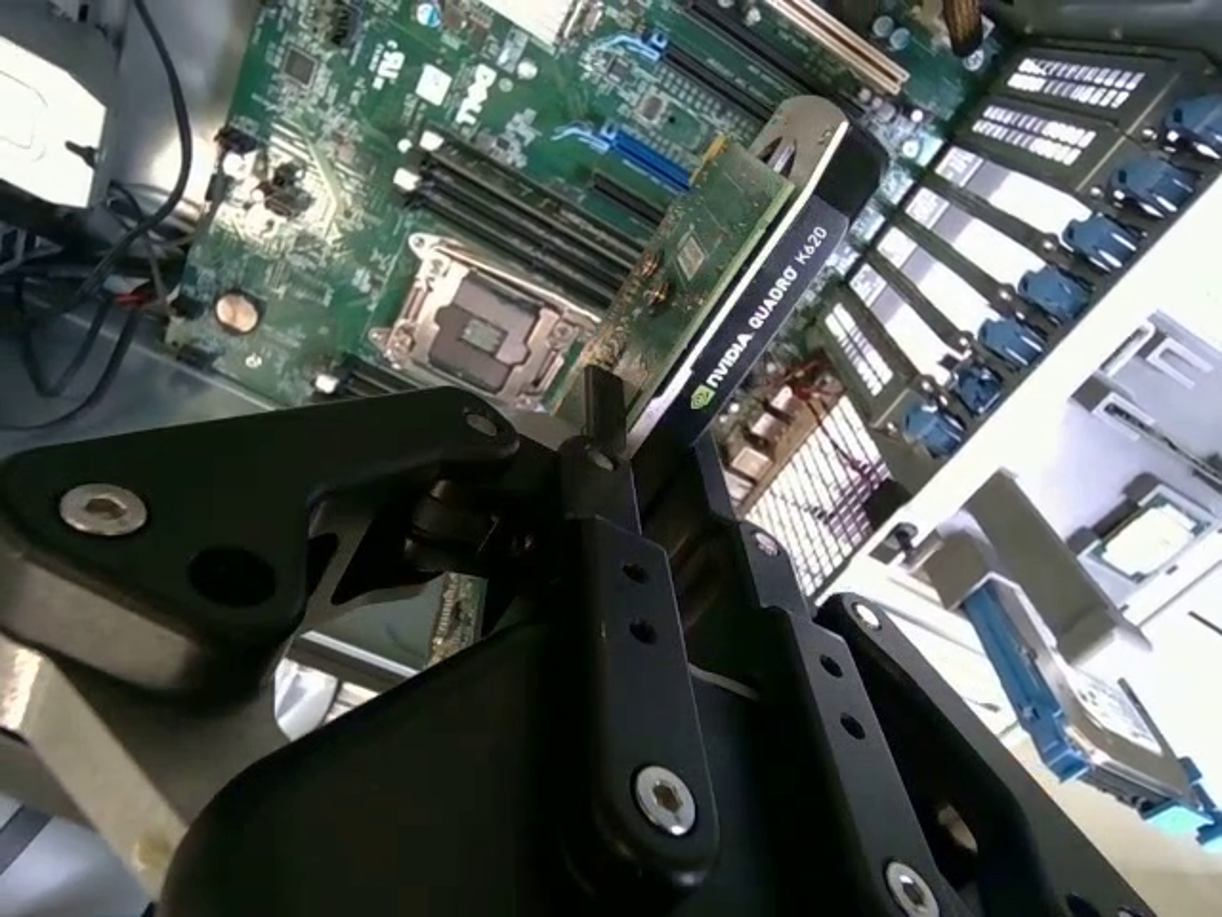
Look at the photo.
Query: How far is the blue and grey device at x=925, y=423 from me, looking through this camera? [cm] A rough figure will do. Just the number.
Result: 28
